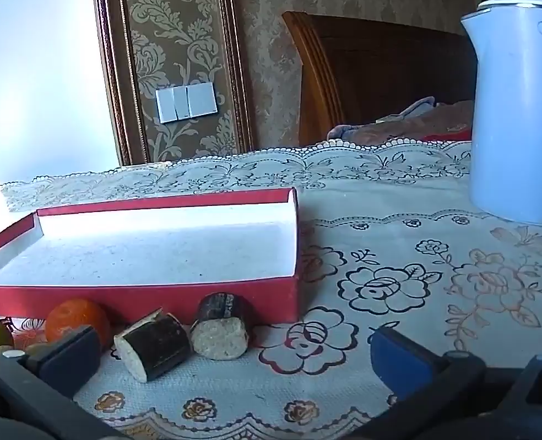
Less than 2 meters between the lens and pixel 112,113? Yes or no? Yes.
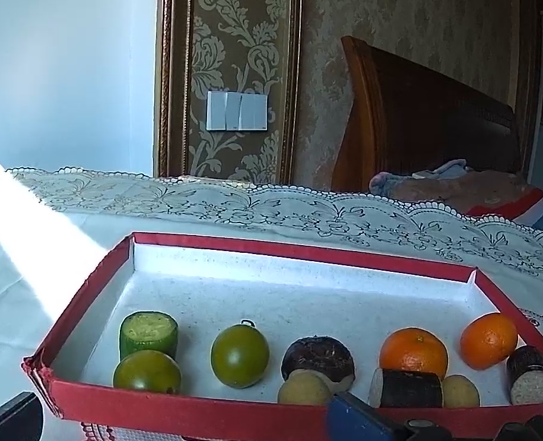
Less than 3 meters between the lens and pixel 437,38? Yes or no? Yes.
